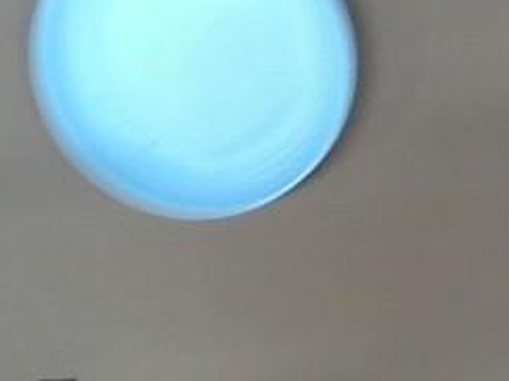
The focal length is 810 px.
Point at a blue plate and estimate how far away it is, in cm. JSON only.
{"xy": [193, 40], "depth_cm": 52.1}
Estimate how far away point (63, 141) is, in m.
0.548
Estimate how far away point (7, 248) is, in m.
0.570
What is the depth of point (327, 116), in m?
0.515
